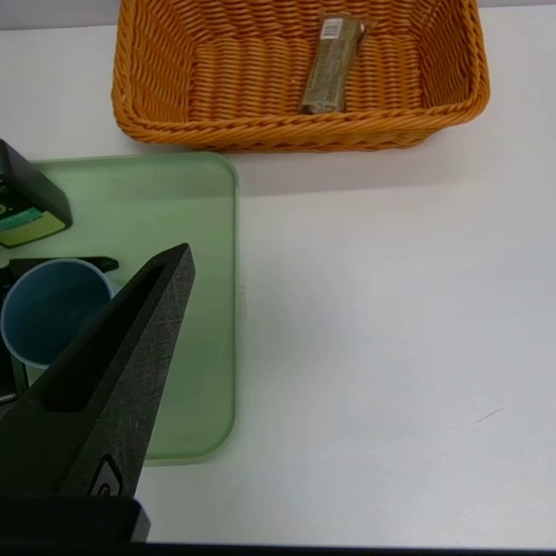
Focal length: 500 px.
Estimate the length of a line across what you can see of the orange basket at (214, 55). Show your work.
Physical span ≈ 29.6 cm
Edges: (114, 75), (487, 75)
Span in pixels = 487 − 114 = 373 px
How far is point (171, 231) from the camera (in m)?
0.448
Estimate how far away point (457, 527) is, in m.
0.374
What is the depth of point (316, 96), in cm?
43.6
